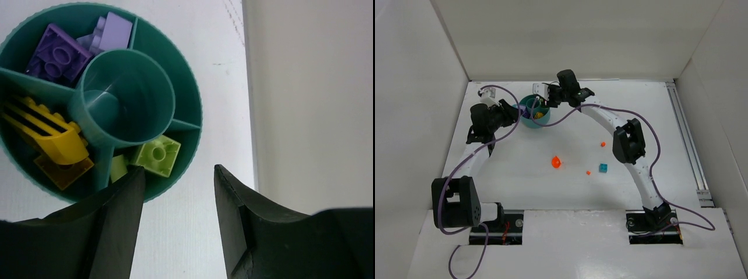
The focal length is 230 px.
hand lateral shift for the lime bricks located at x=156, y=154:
left by 0.8 in
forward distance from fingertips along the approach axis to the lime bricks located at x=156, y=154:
1.4 in
